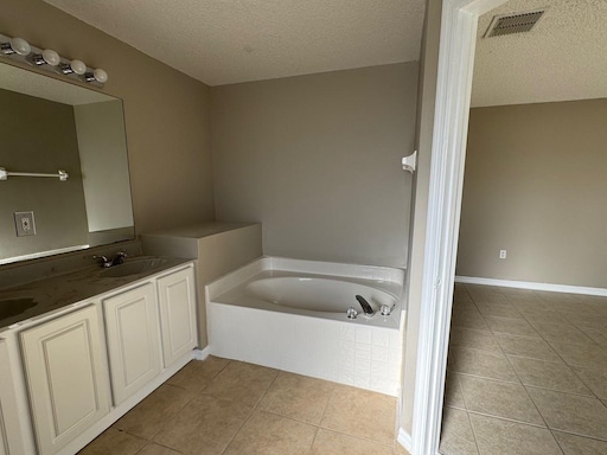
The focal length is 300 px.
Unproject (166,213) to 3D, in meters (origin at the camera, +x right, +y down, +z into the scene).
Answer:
(-1.22, -0.11, 2.61)

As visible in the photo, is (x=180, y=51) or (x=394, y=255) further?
(x=394, y=255)

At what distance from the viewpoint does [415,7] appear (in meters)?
1.86

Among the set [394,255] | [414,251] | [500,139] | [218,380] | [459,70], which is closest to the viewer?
[459,70]

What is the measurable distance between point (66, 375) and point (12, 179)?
1.11 m

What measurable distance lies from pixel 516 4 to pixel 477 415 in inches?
91.1

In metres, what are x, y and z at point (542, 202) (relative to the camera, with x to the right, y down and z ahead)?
(2.87, -0.29, 3.65)

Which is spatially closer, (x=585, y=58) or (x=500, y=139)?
(x=585, y=58)

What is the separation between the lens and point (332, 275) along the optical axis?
2947 millimetres

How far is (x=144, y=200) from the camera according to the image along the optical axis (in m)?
2.36

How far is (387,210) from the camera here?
280 centimetres

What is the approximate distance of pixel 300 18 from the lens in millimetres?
1947

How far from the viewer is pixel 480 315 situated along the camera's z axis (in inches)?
118

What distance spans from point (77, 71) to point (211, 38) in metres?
0.90

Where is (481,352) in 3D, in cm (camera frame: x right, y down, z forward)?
(139, 98, 231)

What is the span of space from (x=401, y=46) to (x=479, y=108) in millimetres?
2034

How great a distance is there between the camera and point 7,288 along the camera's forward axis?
151 cm

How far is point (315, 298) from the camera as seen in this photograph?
2.87 metres

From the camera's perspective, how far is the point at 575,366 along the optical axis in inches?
82.9

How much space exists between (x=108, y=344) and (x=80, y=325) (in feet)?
0.74

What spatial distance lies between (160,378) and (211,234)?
1.10 meters

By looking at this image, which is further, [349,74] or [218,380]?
[349,74]

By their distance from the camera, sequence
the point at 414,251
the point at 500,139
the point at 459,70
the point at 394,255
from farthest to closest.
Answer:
the point at 500,139 > the point at 394,255 > the point at 414,251 > the point at 459,70
